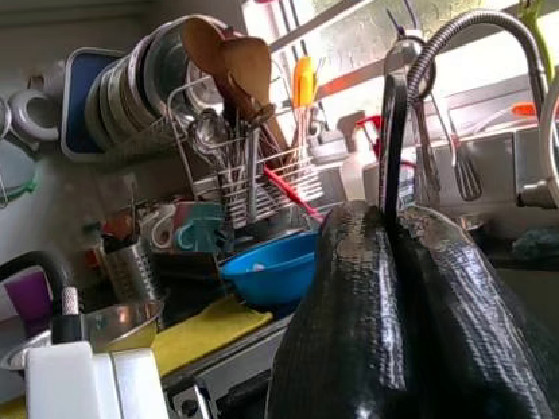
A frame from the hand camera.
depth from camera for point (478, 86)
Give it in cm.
around 69.0cm

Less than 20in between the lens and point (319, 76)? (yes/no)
no

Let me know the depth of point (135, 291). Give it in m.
around 0.869m

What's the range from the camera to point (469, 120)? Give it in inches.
around 28.1in

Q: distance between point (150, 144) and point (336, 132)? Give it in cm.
around 37.8cm

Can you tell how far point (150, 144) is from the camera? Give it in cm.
around 103.3cm

